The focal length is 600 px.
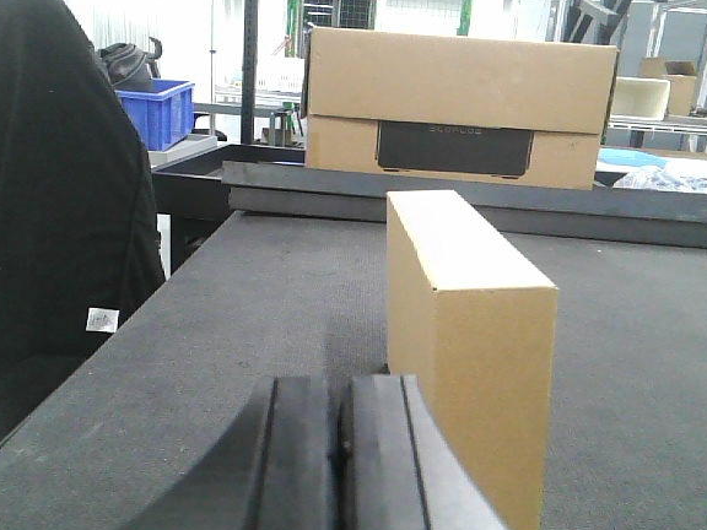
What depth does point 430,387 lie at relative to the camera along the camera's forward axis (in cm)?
26.9

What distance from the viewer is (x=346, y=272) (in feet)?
2.37

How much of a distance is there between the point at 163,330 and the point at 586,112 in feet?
2.42

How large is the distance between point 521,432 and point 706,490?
0.598ft

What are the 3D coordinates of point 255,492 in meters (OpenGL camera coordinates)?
(-0.012, -0.029, -0.078)

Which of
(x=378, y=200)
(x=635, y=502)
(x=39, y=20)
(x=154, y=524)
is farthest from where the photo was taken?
(x=378, y=200)

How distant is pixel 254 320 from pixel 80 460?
9.04 inches

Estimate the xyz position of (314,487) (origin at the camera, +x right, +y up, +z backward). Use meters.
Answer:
(-0.005, -0.029, -0.080)

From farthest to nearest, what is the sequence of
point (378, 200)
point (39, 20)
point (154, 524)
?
point (378, 200) > point (39, 20) > point (154, 524)

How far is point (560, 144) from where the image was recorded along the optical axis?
98.1cm

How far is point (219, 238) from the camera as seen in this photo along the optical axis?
824 mm

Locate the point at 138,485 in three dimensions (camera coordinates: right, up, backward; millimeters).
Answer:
(-121, -123, -341)

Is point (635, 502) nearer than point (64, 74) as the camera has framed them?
Yes

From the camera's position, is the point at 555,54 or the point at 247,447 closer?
the point at 247,447

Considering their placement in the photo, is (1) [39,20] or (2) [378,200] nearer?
(1) [39,20]

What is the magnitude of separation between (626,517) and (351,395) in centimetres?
31.4

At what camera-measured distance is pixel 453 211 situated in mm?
406

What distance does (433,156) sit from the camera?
98.3 cm

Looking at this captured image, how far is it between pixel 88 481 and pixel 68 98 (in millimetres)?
626

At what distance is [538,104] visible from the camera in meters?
0.95

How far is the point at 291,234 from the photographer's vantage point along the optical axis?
0.86 m

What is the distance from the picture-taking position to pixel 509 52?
3.007 ft

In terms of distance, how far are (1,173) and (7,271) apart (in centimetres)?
13.2
